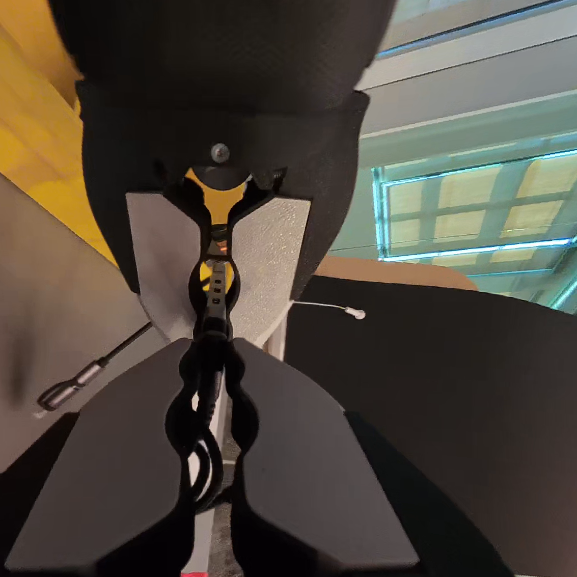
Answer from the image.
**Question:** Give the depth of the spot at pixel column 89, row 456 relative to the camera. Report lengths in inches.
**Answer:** Looks like 2.9 inches.

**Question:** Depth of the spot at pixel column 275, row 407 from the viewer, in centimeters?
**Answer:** About 9.5 centimeters from the camera.

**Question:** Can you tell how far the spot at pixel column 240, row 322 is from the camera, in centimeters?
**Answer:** It's 17.2 centimeters away.

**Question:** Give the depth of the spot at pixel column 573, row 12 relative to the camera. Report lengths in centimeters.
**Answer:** Roughly 318.1 centimeters from the viewpoint.

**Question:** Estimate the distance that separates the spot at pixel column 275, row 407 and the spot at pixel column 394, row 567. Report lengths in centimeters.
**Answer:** Approximately 4.3 centimeters.

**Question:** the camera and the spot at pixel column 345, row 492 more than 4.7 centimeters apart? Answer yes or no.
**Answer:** Yes

